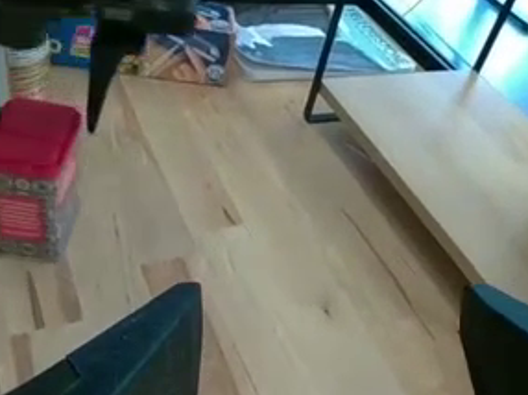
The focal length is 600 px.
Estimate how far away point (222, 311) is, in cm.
39.4
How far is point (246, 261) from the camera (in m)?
0.430
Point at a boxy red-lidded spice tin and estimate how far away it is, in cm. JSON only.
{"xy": [28, 146], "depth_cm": 34.3}
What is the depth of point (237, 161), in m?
0.509
